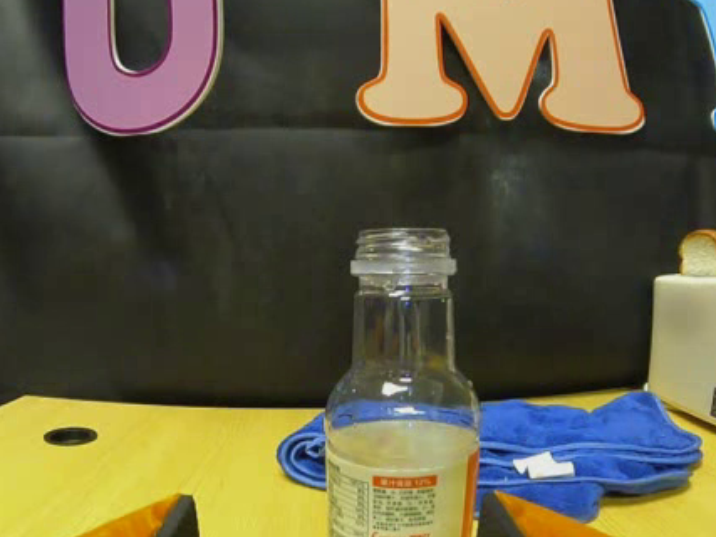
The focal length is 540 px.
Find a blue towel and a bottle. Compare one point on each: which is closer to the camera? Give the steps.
Blue towel: pixel (632, 452), depth ≈ 33.7 cm
Bottle: pixel (401, 415), depth ≈ 18.1 cm
Comparison: 18.1 < 33.7
Closer: bottle
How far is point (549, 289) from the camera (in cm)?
54.4
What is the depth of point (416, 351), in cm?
19.4
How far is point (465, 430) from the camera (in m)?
0.184
